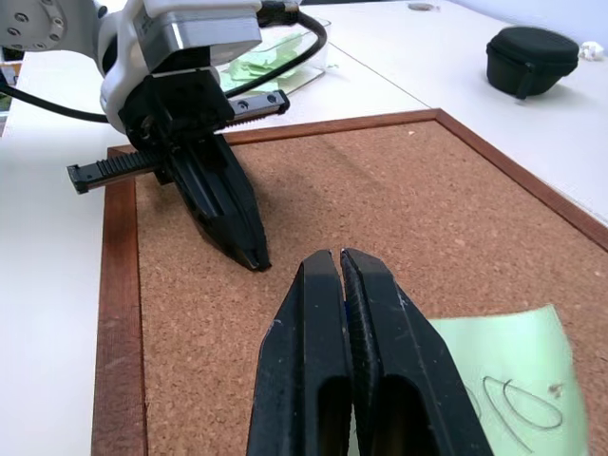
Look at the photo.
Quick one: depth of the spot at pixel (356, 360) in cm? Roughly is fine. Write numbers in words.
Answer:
Seven centimetres.
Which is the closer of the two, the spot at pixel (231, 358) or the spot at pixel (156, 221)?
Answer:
The spot at pixel (231, 358).
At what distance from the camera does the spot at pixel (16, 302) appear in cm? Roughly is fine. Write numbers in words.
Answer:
Eighteen centimetres.
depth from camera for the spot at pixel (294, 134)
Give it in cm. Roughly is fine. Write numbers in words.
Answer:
Thirty centimetres.
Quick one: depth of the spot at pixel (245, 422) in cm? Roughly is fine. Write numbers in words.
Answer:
Fourteen centimetres.
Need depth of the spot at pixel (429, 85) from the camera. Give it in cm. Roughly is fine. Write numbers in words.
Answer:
Forty-three centimetres.
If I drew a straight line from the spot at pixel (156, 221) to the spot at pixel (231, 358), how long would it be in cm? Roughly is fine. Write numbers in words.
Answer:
Ten centimetres.
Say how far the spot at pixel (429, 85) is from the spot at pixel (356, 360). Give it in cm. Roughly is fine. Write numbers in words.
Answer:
Forty-three centimetres.
